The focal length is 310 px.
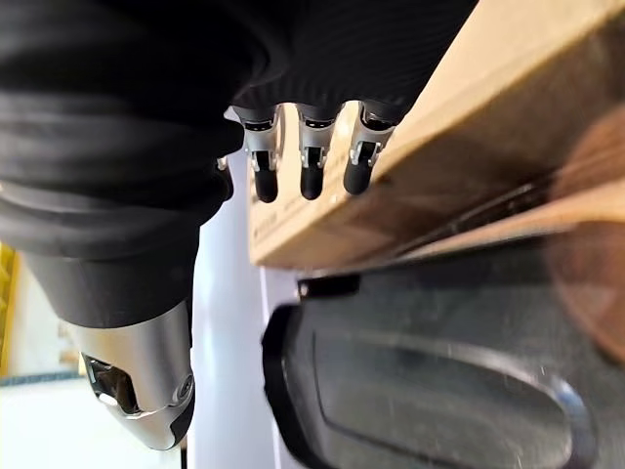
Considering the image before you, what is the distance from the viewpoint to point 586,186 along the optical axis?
0.14 m

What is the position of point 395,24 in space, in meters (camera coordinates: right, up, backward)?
(0.020, 0.045, -0.061)

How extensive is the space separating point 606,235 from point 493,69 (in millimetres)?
75

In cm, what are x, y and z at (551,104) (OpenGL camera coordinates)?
(10.3, 5.9, -12.4)

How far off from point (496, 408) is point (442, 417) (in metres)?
0.03

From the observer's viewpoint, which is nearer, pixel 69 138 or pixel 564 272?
pixel 69 138

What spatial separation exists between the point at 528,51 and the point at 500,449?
15.4 centimetres

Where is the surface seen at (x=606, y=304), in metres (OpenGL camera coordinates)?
(0.108, -0.019, -0.107)

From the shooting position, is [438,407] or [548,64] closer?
[548,64]

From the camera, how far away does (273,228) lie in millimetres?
272

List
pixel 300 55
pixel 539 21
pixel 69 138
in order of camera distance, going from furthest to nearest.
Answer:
1. pixel 539 21
2. pixel 300 55
3. pixel 69 138

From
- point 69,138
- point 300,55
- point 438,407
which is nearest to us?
point 69,138

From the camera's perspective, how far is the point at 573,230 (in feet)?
0.39

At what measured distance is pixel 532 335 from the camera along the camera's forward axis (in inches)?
4.86

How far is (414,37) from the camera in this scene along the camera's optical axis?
6.5cm

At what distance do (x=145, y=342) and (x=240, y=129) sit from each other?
0.05 meters

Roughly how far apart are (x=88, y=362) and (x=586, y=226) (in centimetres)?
16.6

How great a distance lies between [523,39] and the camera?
11.0cm

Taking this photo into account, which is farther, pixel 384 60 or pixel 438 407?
pixel 438 407

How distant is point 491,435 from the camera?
5.09 inches

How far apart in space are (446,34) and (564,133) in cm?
11.5

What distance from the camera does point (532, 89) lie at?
0.388 ft

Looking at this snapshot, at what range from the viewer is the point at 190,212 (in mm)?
58
